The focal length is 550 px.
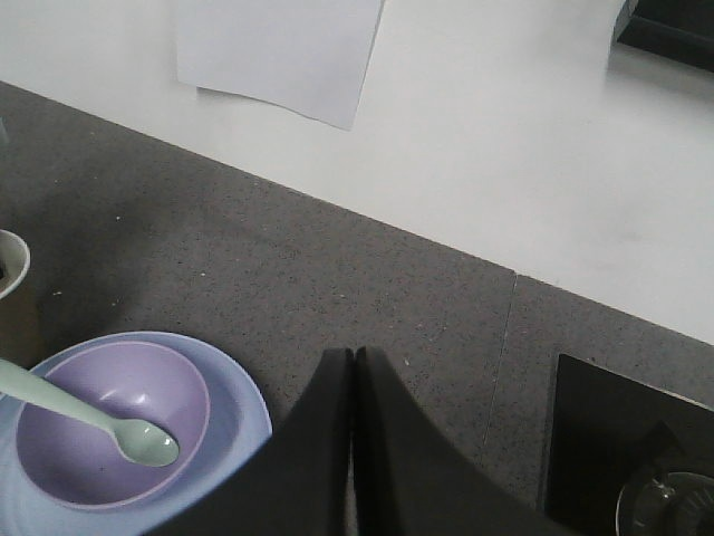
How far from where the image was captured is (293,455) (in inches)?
2.99

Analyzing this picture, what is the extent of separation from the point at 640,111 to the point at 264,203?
419 millimetres

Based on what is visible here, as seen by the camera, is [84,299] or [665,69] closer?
[665,69]

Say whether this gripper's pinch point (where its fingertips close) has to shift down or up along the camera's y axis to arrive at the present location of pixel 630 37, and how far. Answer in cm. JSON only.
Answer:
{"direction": "up", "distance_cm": 19.2}

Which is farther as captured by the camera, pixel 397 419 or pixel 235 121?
pixel 235 121

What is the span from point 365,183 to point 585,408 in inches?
13.42

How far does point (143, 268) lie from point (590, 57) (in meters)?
0.480

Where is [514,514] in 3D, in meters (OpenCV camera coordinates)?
(0.017, 0.030, 0.062)

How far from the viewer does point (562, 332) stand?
61.7 centimetres

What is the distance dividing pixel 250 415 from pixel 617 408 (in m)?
0.358

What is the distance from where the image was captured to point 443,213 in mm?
658

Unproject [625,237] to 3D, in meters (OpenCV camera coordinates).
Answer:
(0.285, -0.013, 0.595)

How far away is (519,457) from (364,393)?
1.509 ft

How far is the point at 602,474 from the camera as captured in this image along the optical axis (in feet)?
1.639

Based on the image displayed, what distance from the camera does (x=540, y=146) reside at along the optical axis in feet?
1.849

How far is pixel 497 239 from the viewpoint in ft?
2.150

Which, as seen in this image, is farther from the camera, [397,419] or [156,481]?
[156,481]

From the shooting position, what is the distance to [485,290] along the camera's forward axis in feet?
2.109

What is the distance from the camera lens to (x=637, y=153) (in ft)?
1.755

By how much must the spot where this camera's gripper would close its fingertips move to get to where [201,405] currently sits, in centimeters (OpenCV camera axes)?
(-12.3, 9.3, 31.6)

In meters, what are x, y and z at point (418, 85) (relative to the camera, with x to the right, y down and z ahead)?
(0.062, -0.168, 0.566)

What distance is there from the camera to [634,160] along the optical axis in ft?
1.773

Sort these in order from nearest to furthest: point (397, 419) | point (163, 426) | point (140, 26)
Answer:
1. point (397, 419)
2. point (163, 426)
3. point (140, 26)

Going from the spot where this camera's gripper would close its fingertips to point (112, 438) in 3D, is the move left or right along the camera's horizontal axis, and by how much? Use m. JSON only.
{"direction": "left", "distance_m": 0.185}

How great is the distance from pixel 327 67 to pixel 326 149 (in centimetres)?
10.3

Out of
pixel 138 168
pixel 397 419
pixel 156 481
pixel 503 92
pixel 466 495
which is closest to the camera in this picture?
pixel 466 495

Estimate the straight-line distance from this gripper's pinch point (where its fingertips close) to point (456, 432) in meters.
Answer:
0.422
